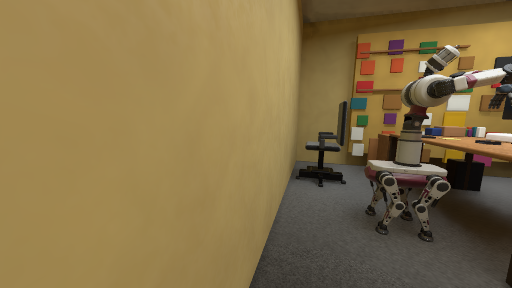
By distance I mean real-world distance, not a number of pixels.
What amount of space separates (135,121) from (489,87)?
15.922ft

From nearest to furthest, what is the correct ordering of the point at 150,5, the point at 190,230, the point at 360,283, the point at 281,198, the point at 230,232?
the point at 150,5, the point at 190,230, the point at 230,232, the point at 360,283, the point at 281,198

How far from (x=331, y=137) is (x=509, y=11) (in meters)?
3.68

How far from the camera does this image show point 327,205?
2088 millimetres

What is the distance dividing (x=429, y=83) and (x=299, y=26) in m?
2.36

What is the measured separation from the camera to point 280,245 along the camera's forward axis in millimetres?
1414

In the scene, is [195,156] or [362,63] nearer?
[195,156]

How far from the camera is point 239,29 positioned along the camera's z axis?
0.72m

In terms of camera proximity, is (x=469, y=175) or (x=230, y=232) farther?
(x=469, y=175)

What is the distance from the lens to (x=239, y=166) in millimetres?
803

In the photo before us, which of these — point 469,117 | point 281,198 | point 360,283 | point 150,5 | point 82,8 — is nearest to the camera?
point 82,8

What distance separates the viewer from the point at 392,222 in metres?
1.77

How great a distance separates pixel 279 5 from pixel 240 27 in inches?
37.24

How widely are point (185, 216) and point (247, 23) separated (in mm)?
762

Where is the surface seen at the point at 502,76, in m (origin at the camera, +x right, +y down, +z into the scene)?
(1.547, -0.424, 1.209)

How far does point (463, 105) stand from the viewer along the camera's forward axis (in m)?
3.15

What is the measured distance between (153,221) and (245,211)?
1.960 feet

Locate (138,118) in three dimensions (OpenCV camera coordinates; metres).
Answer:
(-0.196, -0.042, 0.321)

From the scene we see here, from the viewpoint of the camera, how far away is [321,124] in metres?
4.06

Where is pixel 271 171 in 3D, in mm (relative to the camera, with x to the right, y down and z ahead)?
(121, 215, 1506)

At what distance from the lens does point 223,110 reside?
62.7 centimetres

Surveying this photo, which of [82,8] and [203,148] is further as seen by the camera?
[203,148]

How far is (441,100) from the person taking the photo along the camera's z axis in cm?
139.8
